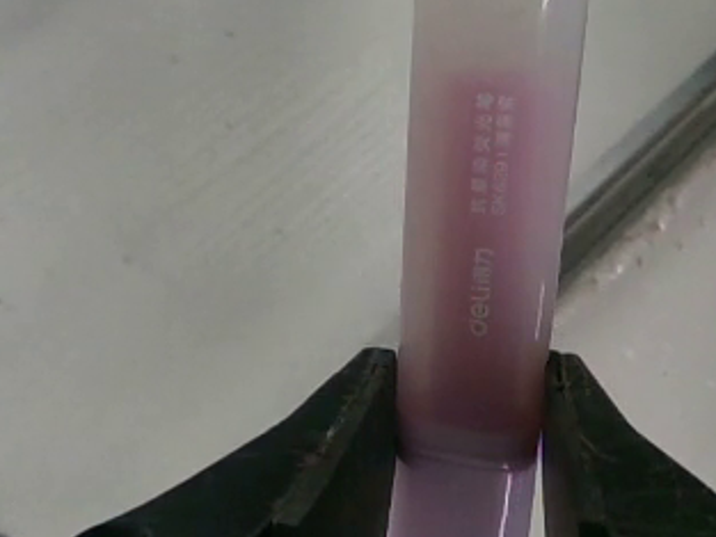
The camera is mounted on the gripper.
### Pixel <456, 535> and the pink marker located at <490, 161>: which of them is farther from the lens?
Pixel <456, 535>.

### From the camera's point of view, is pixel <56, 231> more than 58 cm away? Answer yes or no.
No.

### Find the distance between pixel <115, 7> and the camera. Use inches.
9.2 in.

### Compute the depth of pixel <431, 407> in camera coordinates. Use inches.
5.3 in.

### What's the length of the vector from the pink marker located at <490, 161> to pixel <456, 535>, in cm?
6.1 cm.

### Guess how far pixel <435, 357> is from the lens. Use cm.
13.0 cm.

